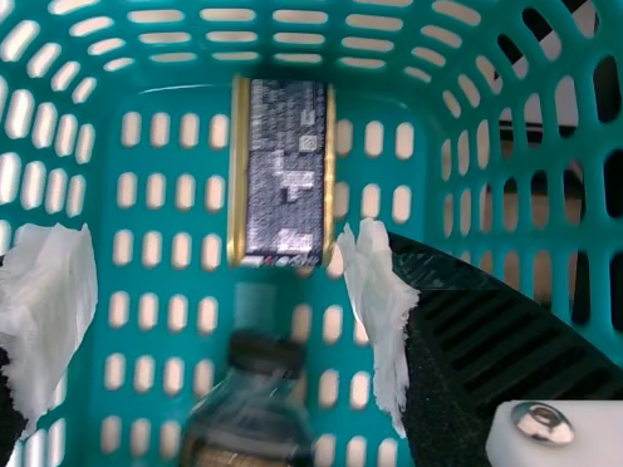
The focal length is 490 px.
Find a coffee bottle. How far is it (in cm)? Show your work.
Pixel: (245, 451)
Opposite edges: (184, 436), (310, 458)
Size in the image = sqrt((310 - 184)**2 + (458 - 436)**2) = 128 px
Real size ~ 5.9 cm
Distance from the camera = focal length * real size / size in the image = 490 * 5.9 / 128 = 22.6 cm
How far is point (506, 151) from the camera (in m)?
0.21
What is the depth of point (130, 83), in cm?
29.1
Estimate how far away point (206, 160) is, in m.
0.30
